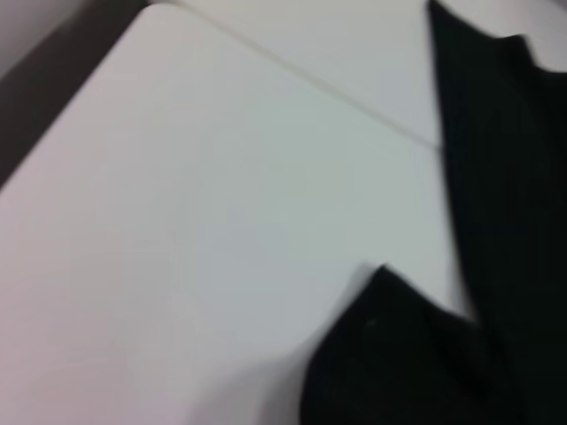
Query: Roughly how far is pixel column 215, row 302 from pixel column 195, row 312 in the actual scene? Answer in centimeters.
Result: That's roughly 1.0 centimeters.
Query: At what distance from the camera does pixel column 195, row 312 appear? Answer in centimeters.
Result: Its depth is about 22.8 centimeters.
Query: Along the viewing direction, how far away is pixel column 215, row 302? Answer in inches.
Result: Looks like 9.2 inches.
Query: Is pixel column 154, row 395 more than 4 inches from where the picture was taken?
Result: yes
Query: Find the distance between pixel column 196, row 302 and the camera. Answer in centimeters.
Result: I'd estimate 23.1 centimeters.
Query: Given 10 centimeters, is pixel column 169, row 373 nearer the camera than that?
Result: no
